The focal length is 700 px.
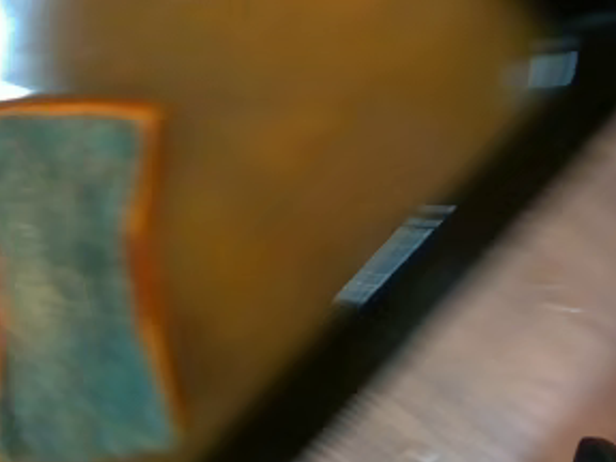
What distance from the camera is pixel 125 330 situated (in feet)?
0.70

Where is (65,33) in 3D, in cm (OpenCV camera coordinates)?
(-7.3, -6.0, 20.2)

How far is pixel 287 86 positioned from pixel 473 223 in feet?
0.26

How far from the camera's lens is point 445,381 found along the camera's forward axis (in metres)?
0.25

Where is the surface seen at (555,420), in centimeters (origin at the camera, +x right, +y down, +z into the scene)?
(8.9, 6.9, 26.4)

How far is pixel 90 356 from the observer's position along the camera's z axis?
21.1cm

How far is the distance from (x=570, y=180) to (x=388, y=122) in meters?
0.07

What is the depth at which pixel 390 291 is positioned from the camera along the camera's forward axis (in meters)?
0.24

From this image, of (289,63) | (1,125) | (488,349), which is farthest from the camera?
(488,349)

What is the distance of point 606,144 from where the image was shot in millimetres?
258

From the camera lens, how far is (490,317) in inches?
9.95

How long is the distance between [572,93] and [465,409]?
0.382ft

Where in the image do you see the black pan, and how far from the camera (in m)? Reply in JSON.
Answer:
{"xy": [580, 50], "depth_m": 0.251}

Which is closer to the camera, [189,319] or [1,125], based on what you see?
[1,125]

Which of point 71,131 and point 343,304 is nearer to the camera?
point 71,131

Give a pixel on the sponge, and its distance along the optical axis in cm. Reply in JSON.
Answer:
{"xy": [60, 283], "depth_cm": 20.7}

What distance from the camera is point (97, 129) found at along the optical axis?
20.5 cm

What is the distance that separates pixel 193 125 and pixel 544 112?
0.398ft

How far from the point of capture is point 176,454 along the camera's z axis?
225 millimetres
